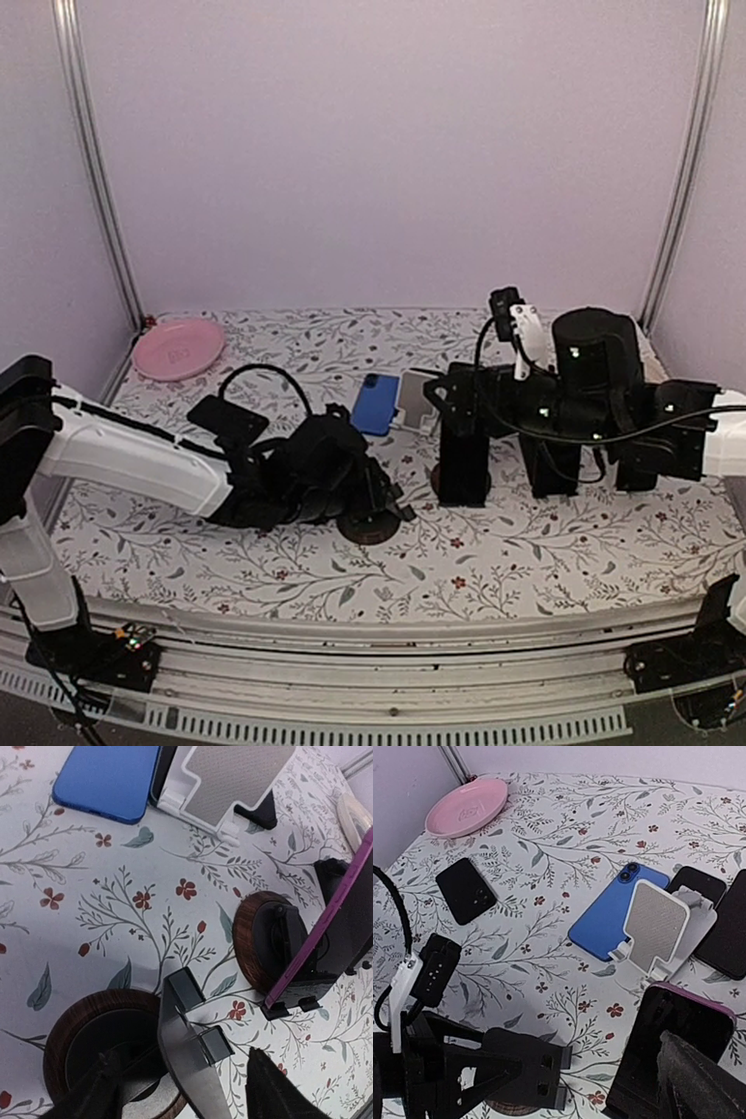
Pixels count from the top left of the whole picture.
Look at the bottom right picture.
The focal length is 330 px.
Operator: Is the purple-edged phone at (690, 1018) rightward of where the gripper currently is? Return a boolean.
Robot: true
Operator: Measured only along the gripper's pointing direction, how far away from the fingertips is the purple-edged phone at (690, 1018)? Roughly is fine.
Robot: 7 centimetres
